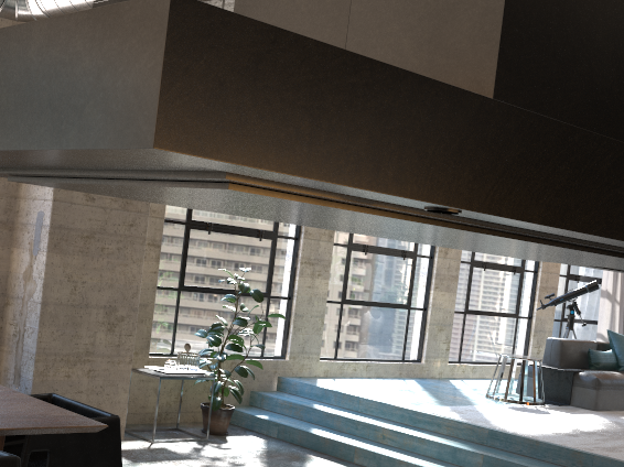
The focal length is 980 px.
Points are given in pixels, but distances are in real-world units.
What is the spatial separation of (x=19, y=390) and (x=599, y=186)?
7228mm

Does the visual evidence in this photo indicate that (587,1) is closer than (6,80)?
No

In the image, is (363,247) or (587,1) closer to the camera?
(587,1)

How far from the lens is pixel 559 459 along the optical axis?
769 cm

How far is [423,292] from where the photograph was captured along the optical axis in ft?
38.4

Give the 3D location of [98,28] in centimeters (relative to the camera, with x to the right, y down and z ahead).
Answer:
(-14, -13, 62)

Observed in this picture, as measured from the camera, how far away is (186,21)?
1.89ft

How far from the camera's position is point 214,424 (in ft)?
28.7

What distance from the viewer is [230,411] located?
8.78 m

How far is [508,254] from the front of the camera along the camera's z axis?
1.49 metres

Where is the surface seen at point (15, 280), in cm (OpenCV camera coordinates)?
(-239, 38, 775)

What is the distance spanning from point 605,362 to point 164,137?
11.3 metres

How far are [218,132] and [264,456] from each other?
773cm

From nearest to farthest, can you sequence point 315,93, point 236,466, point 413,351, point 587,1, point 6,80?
point 315,93 → point 6,80 → point 587,1 → point 236,466 → point 413,351

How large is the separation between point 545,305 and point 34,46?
12.6 meters

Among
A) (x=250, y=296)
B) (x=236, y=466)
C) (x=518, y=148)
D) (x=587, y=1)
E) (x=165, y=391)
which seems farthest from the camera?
(x=250, y=296)

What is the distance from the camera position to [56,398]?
17.8ft

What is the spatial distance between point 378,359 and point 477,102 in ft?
34.6

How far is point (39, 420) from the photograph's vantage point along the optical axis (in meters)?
4.54

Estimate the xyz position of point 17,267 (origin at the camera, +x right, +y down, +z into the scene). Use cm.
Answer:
(-238, 27, 776)

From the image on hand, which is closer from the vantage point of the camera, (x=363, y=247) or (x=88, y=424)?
(x=88, y=424)

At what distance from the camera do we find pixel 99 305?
307 inches

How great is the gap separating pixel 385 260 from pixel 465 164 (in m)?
10.5
